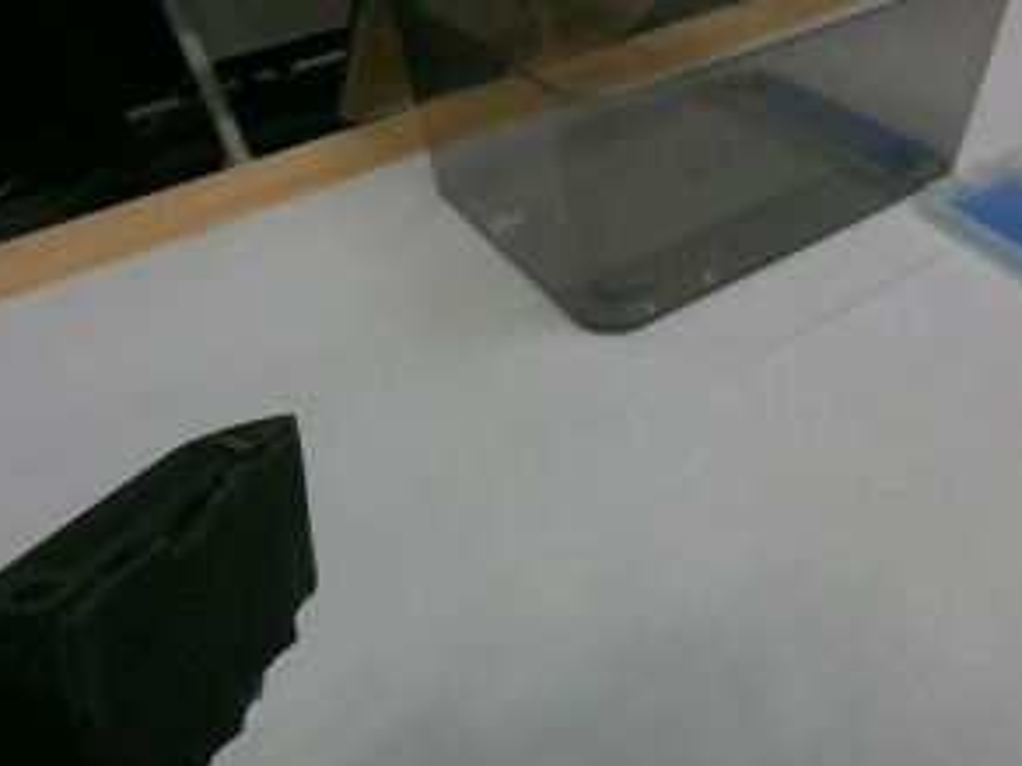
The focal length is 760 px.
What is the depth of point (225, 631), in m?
0.070
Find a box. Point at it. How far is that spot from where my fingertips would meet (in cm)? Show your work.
Where the fingertips would meet: pixel (681, 464), depth ≈ 11.2 cm
Box: pixel (666, 138), depth ≈ 25.5 cm
Ahead = object depth − fingertip depth = 25.5 − 11.2 = 14.3 cm
Right of the fingertips ≈ 0.9 cm
Down from the fingertips ≈ -10.1 cm
Distance = √(ahead² + right² + down²) = √(14.3² + 0.9² + (-10.1)²) = 17.5 cm
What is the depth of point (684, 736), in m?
0.199
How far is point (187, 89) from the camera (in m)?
1.639
